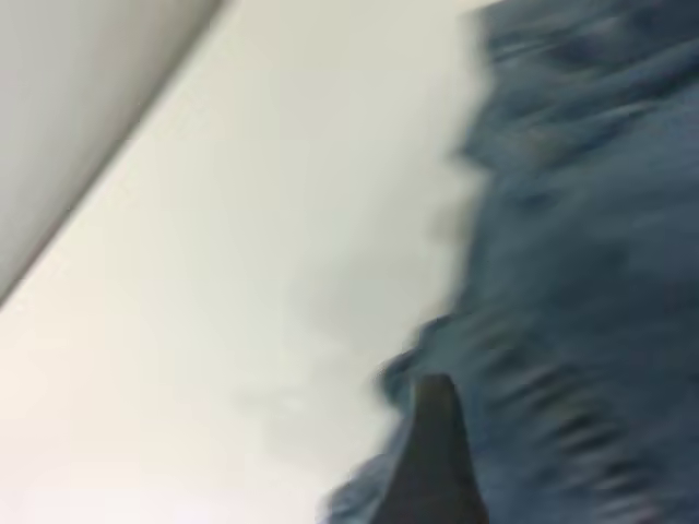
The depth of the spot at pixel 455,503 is eight centimetres.
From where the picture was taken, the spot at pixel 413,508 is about eight centimetres away.
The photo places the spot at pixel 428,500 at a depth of nine centimetres.
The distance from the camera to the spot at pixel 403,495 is nine centimetres.
